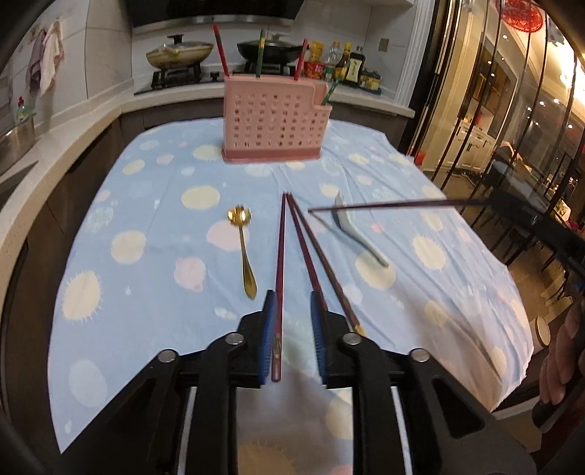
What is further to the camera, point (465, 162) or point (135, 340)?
point (465, 162)

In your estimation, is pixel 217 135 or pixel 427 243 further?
pixel 217 135

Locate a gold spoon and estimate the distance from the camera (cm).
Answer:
(244, 248), 23.8 cm

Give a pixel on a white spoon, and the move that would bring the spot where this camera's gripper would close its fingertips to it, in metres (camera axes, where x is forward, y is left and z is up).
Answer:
(351, 228), offset (0.142, -0.073, 0.046)

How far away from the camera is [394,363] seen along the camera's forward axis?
66 mm

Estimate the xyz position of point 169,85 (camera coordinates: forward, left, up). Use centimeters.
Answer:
(63.6, 48.3, 59.8)

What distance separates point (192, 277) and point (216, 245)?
0.150 ft

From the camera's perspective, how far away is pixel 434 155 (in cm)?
203.1

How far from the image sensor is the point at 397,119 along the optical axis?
94.6 centimetres

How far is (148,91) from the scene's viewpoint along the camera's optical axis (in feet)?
1.945

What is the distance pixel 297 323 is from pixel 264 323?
109mm

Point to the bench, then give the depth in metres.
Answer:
(153, 175), 0.307 metres

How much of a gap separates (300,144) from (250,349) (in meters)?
0.371

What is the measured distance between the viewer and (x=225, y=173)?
1.096 ft

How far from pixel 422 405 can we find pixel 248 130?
37.7cm

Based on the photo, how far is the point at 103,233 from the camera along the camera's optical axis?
0.213 metres

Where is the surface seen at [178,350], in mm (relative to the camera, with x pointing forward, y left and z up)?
(153, 95, -94)

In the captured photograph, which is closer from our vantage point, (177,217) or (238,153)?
(177,217)

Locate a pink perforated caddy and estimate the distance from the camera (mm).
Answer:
(272, 125), 332 mm

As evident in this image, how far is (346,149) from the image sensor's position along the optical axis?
0.473m

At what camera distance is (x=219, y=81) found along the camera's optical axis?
2.282 ft
